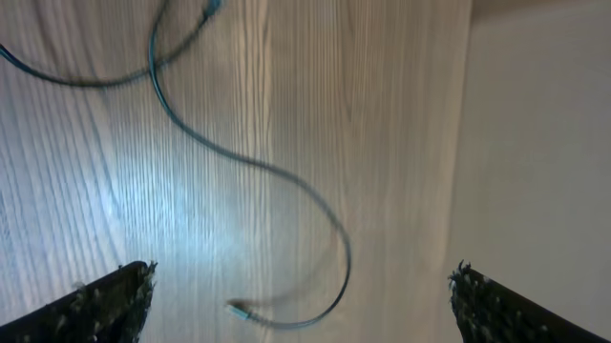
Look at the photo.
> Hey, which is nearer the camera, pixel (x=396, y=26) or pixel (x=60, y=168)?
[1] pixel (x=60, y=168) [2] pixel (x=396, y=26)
1
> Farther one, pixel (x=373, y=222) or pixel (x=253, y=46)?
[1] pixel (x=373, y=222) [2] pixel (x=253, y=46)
1
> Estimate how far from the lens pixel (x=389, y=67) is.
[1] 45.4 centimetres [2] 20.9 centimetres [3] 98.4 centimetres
1
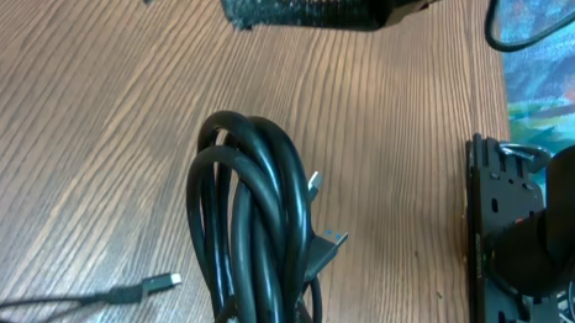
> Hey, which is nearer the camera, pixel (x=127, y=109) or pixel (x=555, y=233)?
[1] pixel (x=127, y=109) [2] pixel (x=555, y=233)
2
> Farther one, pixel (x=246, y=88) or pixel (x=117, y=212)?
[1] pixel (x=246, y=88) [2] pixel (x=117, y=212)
1
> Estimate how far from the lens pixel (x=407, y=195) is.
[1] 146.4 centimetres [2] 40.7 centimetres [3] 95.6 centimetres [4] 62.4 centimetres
2
